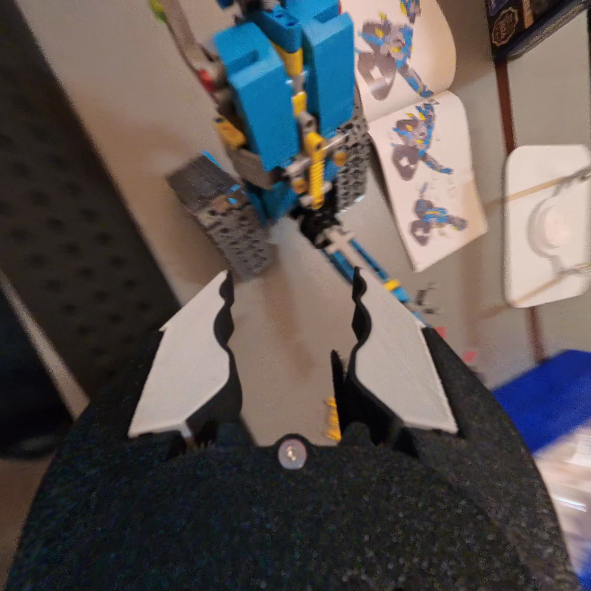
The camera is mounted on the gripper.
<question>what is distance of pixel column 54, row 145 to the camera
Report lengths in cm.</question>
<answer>about 19.3 cm</answer>
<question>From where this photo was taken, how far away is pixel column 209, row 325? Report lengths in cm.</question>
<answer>about 9.2 cm</answer>
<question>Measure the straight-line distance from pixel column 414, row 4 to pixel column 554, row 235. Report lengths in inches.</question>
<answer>about 13.7 in</answer>
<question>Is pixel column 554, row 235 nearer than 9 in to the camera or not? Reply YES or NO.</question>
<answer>NO</answer>
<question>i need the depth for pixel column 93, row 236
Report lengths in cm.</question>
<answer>about 20.7 cm</answer>
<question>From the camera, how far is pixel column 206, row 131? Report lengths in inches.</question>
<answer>about 9.4 in</answer>
